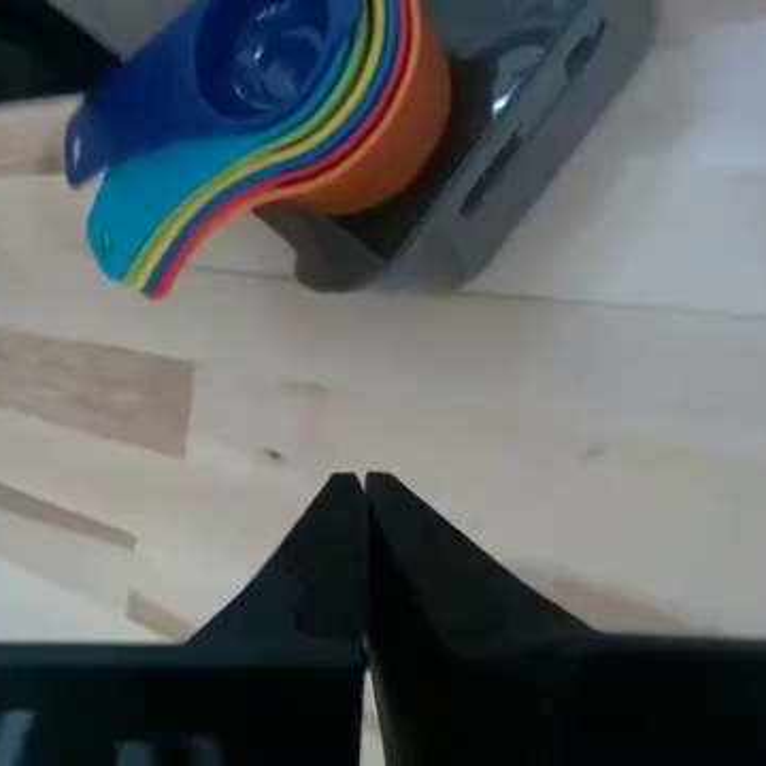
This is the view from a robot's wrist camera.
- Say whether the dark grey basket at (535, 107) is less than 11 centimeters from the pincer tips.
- No
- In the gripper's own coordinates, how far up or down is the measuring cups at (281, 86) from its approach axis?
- For the arm to point straight at the measuring cups at (281, 86), its up/down shift in gripper coordinates is 69 millimeters up.
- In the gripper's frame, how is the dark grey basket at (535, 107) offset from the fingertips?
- Move the gripper 72 millimeters to the right, 64 millimeters up and 157 millimeters forward.
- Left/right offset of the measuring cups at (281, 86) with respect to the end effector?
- Something like 14 millimeters to the left.
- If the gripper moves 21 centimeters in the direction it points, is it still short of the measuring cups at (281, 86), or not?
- No
